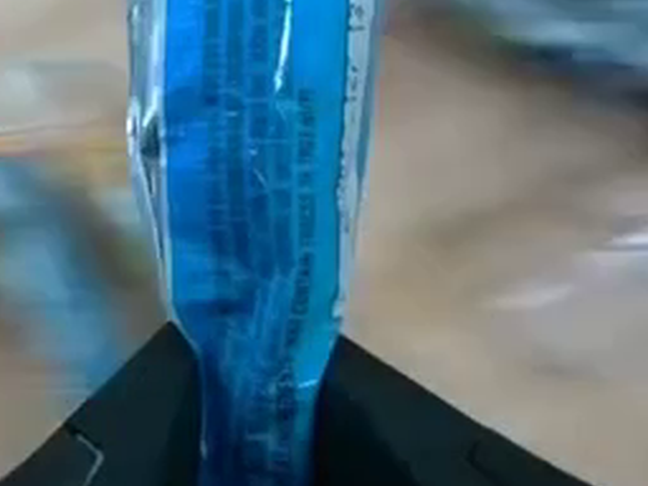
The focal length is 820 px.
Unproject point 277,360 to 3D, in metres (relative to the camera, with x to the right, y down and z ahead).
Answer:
(-0.005, 0.012, 0.085)

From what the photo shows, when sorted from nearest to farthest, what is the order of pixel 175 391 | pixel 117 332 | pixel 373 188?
pixel 175 391, pixel 117 332, pixel 373 188

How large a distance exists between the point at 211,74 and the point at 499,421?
0.263 m

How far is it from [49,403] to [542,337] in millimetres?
189

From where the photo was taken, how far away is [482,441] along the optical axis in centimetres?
7.7

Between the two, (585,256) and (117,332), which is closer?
(117,332)

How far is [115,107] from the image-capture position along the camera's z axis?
341 mm

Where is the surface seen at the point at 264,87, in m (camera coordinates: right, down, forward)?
(-0.006, -0.015, 0.081)

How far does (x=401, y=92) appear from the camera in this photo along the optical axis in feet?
1.219

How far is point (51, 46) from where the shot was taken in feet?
1.144

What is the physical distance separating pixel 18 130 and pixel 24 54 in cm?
3.9

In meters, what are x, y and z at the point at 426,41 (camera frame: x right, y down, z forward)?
(0.045, -0.092, 0.385)

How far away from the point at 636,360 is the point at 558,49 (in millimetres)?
144

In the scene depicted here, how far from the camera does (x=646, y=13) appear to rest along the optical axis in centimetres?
41.2

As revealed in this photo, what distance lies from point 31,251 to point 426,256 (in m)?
0.157

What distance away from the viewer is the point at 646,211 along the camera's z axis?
36.8 cm

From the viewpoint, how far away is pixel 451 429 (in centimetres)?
7.9

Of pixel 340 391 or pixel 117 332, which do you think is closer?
pixel 340 391

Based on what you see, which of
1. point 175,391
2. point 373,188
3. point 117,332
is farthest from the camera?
point 373,188

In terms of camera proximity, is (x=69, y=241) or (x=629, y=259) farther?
(x=629, y=259)

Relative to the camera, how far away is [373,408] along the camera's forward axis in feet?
0.266

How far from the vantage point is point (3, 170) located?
0.320 m

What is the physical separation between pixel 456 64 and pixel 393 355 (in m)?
0.141
